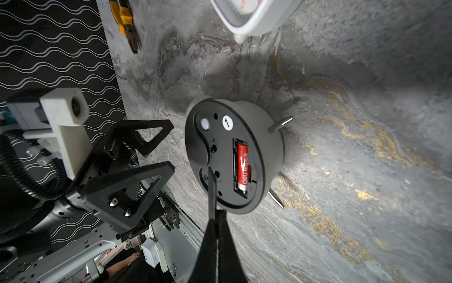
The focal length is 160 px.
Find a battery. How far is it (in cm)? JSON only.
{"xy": [242, 147], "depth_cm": 14.1}
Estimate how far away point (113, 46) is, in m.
0.507
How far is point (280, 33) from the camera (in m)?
0.140
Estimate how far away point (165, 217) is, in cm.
55.1
